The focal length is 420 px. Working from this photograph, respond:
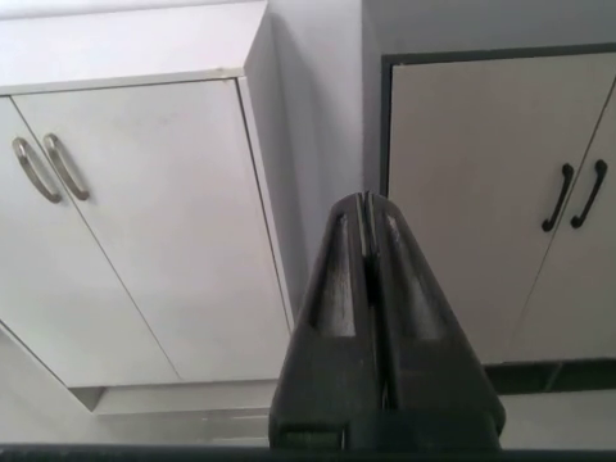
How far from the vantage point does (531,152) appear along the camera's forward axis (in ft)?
1.996

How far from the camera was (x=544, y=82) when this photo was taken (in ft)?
1.743

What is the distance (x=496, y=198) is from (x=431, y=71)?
0.265 m

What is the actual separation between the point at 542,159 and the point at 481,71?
0.197m

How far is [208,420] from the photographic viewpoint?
41.06 inches

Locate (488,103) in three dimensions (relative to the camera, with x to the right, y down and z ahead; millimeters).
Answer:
(244, -173, 550)

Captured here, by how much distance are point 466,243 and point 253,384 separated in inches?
26.15

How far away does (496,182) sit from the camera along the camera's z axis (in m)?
0.649

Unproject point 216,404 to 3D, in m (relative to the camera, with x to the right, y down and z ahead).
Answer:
(-0.227, 0.435, 1.064)

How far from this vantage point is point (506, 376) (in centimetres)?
104.9

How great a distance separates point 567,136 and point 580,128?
19 millimetres

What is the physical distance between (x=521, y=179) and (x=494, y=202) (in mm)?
56

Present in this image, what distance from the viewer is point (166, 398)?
1.088 metres

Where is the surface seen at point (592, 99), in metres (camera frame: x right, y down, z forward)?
(0.393, -0.182, 0.551)

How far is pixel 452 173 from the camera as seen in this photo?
2.071ft

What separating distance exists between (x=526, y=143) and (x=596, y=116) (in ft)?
0.326

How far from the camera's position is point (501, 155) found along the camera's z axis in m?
0.613

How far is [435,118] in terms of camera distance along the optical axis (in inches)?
22.22
